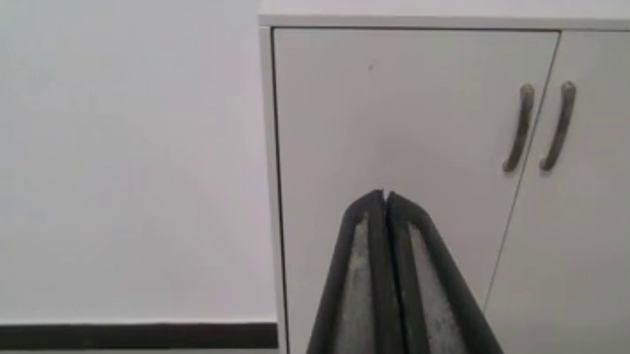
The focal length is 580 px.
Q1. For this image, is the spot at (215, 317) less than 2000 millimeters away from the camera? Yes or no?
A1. Yes

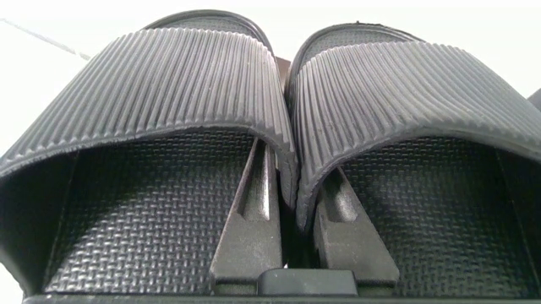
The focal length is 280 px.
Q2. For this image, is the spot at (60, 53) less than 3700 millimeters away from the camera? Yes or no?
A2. Yes

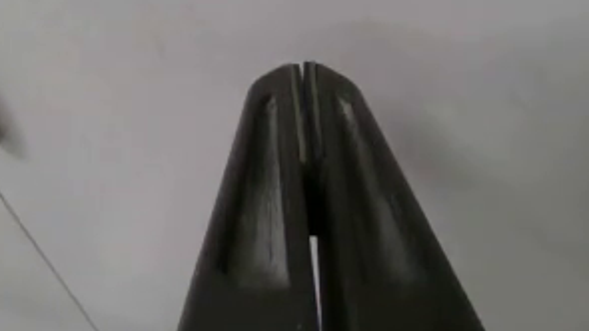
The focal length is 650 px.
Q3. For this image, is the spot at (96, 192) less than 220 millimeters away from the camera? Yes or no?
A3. No

